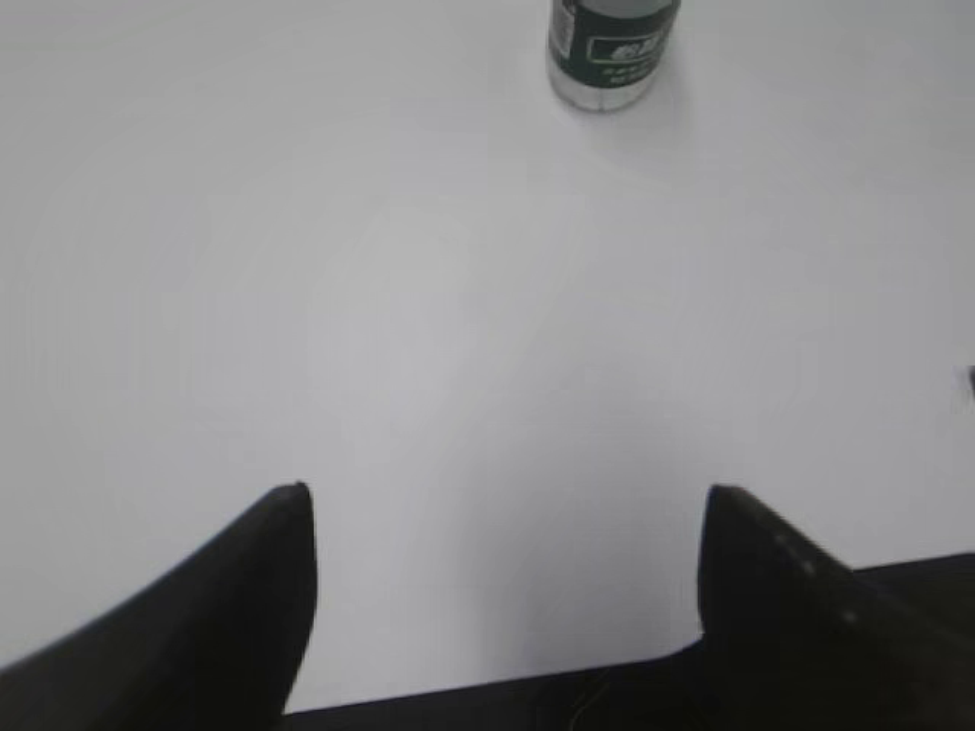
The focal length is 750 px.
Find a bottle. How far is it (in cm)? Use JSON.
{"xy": [607, 44], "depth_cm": 33.5}
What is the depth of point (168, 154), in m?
0.391
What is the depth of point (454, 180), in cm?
38.4
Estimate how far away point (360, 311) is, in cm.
36.8
